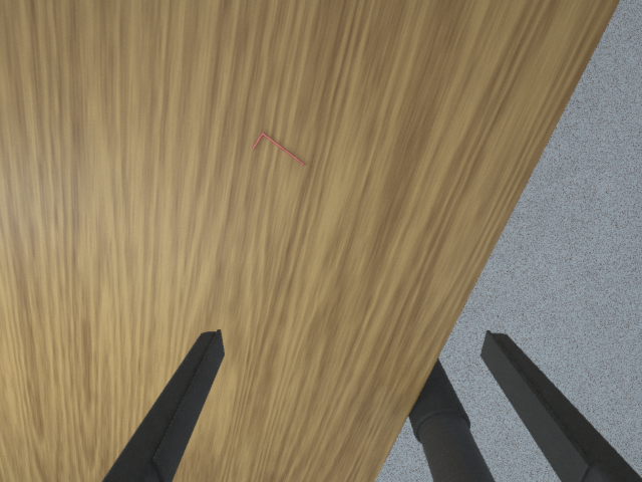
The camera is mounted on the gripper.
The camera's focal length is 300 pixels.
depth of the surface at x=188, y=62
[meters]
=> ~0.304 meters
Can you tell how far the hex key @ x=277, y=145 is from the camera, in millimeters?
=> ~332 millimeters
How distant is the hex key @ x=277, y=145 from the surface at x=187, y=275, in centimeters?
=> ~20.4 centimeters
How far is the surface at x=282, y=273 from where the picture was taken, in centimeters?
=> ~39.5 centimeters
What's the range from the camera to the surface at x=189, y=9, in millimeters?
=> ~288 millimeters
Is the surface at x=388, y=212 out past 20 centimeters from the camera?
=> yes
